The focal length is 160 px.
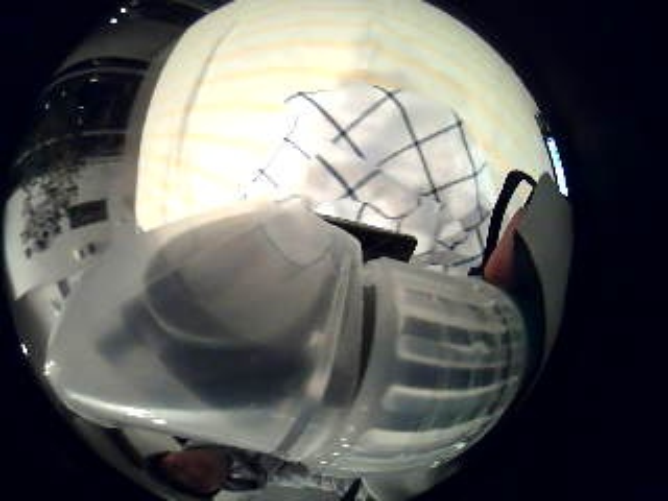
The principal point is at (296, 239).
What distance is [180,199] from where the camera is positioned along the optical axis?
1.074 ft

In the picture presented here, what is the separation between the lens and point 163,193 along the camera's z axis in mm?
363

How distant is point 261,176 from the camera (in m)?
0.224

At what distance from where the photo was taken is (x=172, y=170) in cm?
32.3

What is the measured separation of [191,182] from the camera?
0.975 feet

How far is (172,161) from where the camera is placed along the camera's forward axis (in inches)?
12.53
